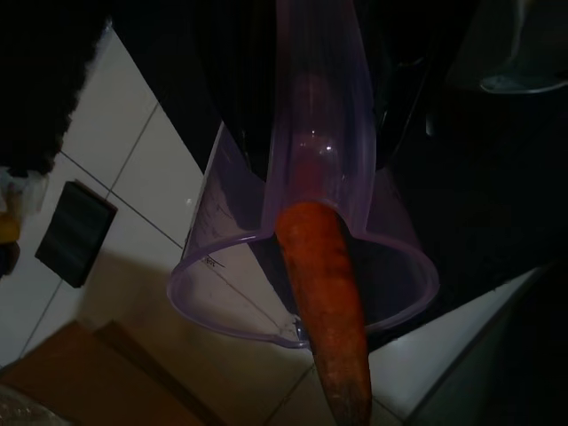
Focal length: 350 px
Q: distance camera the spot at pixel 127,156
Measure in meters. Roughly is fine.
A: 0.82 meters
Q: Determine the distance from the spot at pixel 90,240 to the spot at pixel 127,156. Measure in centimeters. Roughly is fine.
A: 22 centimeters
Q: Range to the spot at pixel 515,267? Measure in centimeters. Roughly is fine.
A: 63 centimeters
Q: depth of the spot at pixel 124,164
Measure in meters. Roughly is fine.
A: 0.83 meters
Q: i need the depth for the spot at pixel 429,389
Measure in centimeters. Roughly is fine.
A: 70 centimeters
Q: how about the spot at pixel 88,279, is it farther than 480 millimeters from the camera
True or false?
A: true
